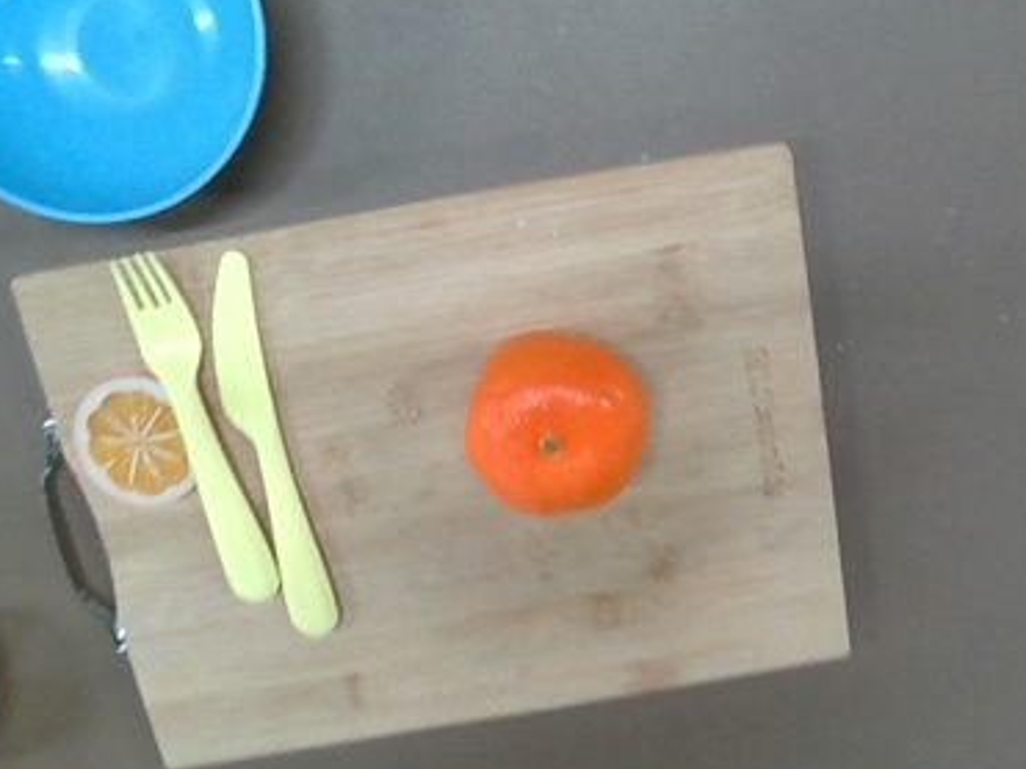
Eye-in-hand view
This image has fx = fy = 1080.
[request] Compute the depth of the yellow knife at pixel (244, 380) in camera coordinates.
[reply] 45.5 centimetres
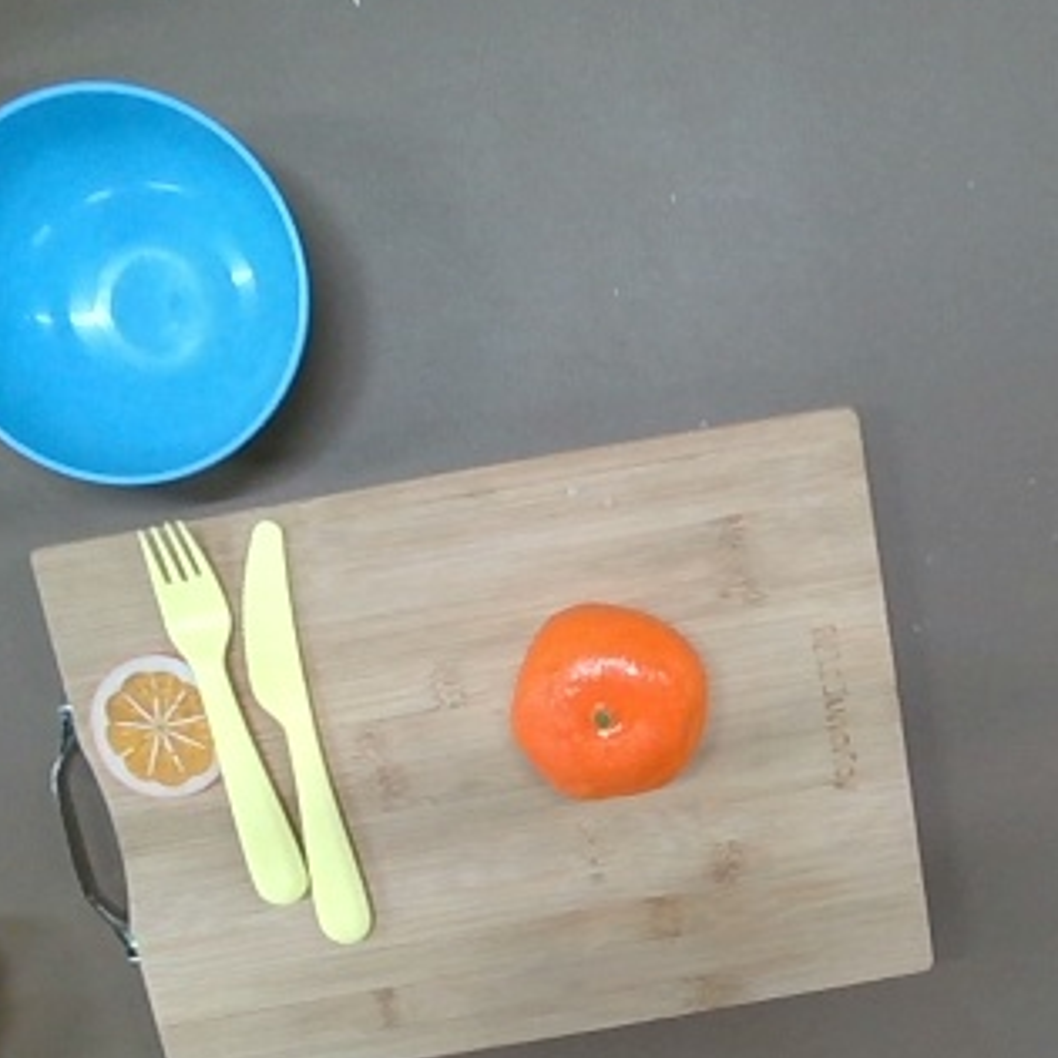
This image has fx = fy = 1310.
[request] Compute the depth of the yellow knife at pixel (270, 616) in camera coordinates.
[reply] 51.1 centimetres
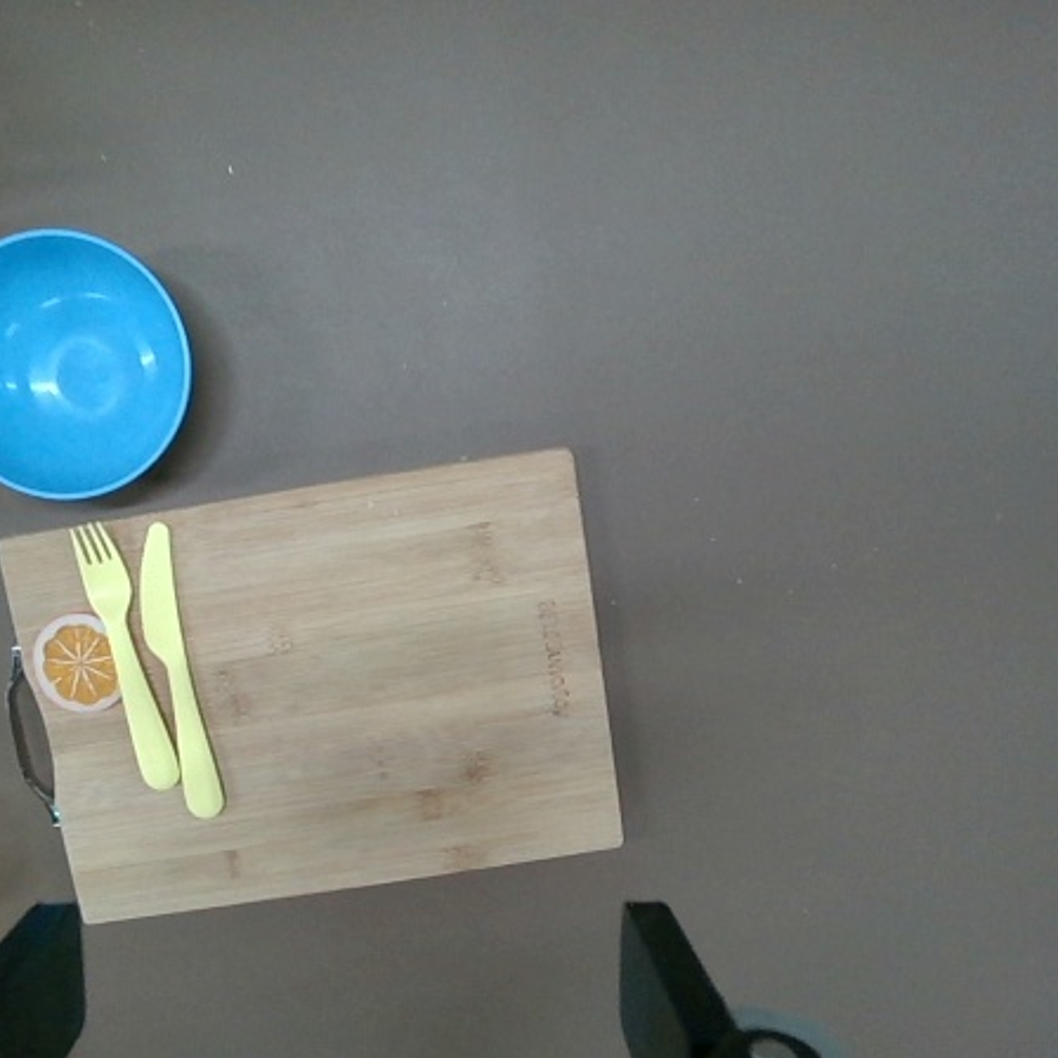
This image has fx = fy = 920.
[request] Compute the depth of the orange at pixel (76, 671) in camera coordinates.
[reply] 52.1 centimetres
